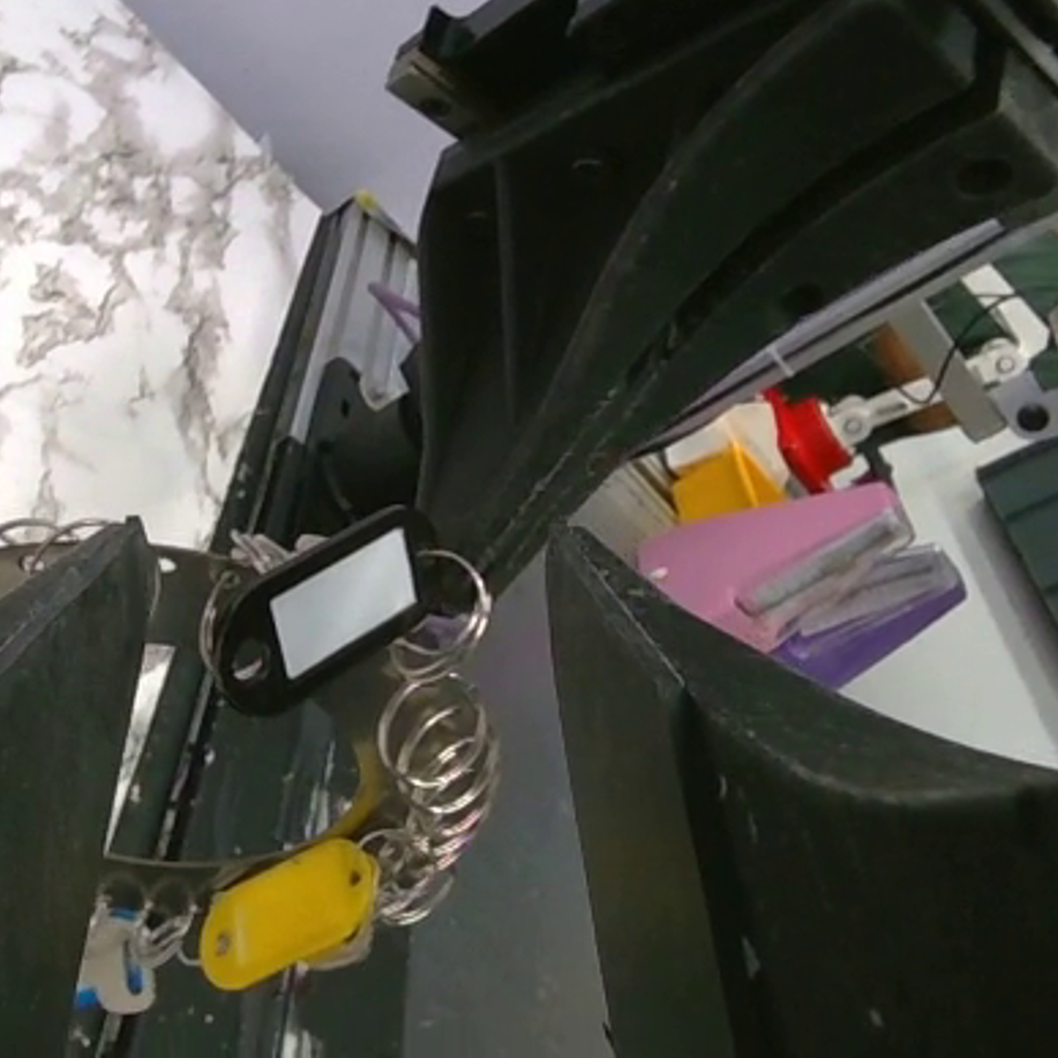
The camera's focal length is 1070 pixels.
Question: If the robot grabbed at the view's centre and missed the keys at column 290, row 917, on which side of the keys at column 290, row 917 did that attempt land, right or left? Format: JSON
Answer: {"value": "right"}

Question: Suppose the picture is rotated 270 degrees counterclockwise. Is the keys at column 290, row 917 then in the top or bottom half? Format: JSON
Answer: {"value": "top"}

